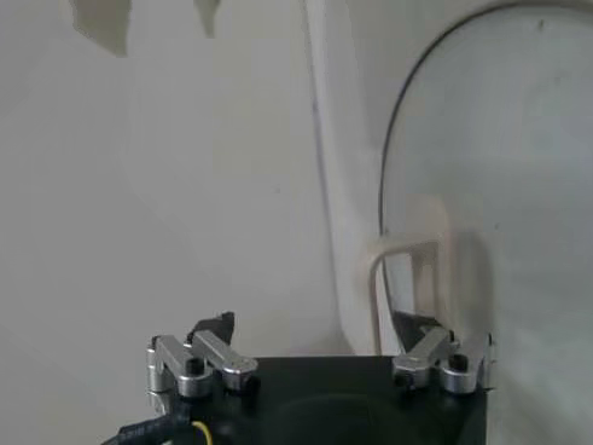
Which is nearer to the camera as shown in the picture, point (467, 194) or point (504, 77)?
point (504, 77)

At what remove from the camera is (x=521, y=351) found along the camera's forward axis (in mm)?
189

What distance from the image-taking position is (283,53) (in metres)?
0.532

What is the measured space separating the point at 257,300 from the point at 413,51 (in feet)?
1.388

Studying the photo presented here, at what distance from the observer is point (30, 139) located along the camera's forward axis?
0.501m

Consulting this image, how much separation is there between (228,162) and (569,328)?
45.4 cm

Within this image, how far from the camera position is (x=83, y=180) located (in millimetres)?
519

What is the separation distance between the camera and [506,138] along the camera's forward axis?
0.178 metres

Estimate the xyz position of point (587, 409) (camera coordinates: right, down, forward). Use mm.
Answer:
(115, 74, 155)

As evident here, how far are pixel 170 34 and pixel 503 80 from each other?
0.451 metres

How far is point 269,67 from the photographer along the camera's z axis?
0.532m

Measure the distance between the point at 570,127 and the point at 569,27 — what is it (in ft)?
0.112

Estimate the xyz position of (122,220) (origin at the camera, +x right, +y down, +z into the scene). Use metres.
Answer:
(-0.237, -0.002, 0.536)

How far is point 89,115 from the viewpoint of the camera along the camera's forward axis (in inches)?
19.93

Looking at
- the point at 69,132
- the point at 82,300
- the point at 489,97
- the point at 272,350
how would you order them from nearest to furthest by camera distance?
the point at 489,97, the point at 69,132, the point at 82,300, the point at 272,350

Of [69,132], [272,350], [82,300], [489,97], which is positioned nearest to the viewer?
[489,97]

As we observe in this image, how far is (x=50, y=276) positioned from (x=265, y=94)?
38.3 cm

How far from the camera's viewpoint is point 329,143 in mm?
508

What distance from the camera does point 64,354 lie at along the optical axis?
55.8 cm

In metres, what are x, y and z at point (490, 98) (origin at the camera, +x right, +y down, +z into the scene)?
(0.090, -0.058, 0.185)

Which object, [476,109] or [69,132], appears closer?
[476,109]

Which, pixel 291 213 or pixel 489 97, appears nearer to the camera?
pixel 489 97

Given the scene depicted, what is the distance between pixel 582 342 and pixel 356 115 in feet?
0.917
